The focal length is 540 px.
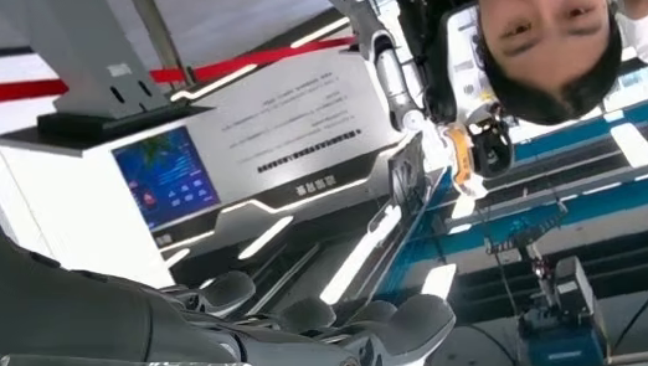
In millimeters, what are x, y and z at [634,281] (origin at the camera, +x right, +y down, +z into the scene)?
(1662, 525, 2862)

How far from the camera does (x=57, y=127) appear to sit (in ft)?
4.17

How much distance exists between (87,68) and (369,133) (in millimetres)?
5750

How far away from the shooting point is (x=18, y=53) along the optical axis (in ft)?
10.77

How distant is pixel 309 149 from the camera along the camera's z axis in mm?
7227

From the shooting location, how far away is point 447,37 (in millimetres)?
1803

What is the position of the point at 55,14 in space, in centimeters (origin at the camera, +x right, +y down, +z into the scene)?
(-62.6, -39.3, 122.7)

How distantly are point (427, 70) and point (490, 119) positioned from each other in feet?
0.99

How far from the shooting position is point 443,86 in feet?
6.14

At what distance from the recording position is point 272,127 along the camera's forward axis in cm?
734.5

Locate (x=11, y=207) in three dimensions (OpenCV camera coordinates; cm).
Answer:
(-182.0, 14.5, 307.1)

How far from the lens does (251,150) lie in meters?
7.54

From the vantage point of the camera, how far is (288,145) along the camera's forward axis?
731.8 centimetres

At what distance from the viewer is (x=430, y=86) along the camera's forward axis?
1921 mm
